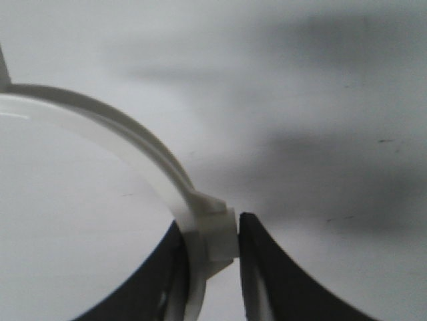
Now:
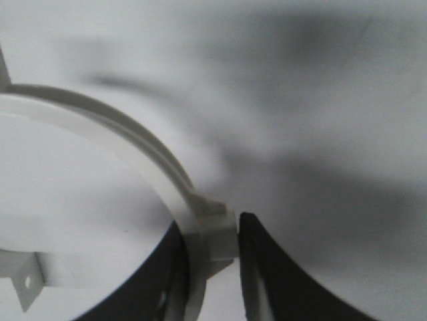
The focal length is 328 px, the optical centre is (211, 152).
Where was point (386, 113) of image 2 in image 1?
[99, 16]
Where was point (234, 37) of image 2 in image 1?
out of view
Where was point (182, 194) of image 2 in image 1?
moved
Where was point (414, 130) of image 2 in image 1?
[126, 28]
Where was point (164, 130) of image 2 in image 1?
out of view
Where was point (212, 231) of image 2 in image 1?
on the gripper
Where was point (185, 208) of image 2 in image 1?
moved
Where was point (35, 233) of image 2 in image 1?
out of view
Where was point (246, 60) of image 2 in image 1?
out of view
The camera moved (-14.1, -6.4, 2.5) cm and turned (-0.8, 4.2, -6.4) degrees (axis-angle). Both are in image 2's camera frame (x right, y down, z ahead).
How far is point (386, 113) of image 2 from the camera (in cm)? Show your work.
Same point in image 1: (99, 16)
Lens distortion: small
Without the rotation = (99, 16) rotated by (0.8, -4.2, 6.4) degrees = (88, -7)
Disparity in x = 88 - 386 = -298 px
Pixels from centre = 88 - 211 = -123 px
Depth = (focal length · move right - pixels from centre · move ahead) / disparity = (328 · (-14.1) - (-123) · 2.5) / (-298) = (-4624.8 - (-307.5)) / (-298) = -4317.3 / (-298) = 14.5 cm
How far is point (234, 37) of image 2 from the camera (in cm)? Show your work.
Same point in image 1: out of view, so can't triangulate
Depth ≈ 14.0 cm
